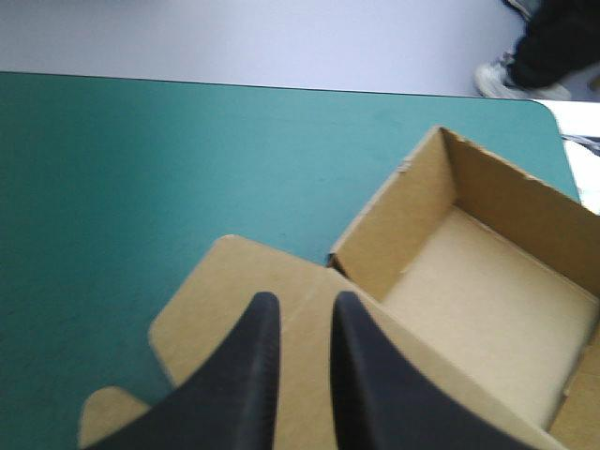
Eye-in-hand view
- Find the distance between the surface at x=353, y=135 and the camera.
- roughly 575 mm
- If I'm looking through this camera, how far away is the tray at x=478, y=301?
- roughly 484 mm
